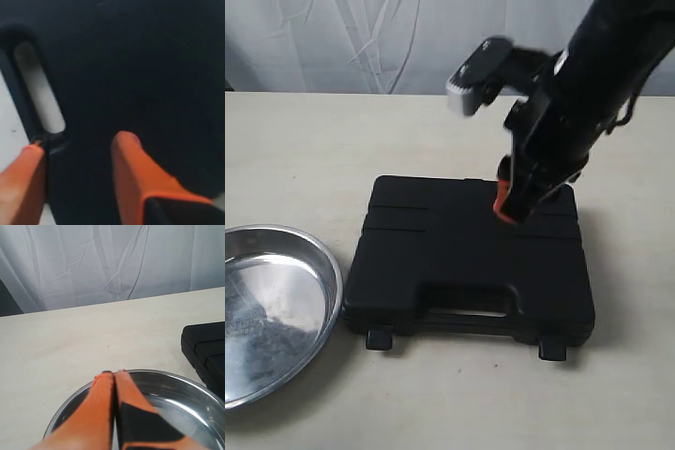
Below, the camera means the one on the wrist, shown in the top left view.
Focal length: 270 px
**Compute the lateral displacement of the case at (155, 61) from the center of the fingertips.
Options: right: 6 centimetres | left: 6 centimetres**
right: 6 centimetres

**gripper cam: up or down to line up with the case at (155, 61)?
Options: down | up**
up

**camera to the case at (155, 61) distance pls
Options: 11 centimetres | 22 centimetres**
22 centimetres

